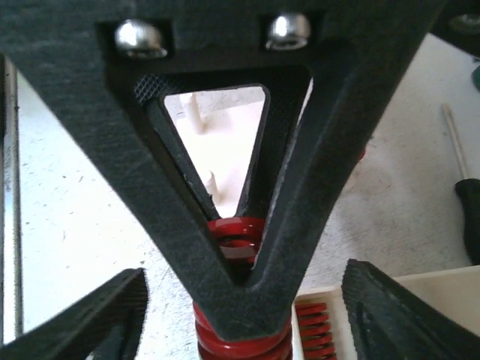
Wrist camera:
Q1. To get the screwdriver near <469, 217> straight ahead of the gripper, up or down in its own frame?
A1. down

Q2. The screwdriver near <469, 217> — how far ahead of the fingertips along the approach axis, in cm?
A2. 15.7 cm

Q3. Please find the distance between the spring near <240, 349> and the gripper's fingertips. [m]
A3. 0.021 m

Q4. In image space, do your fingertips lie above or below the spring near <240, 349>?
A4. above

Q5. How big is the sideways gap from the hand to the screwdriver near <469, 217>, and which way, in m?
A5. right by 0.212 m

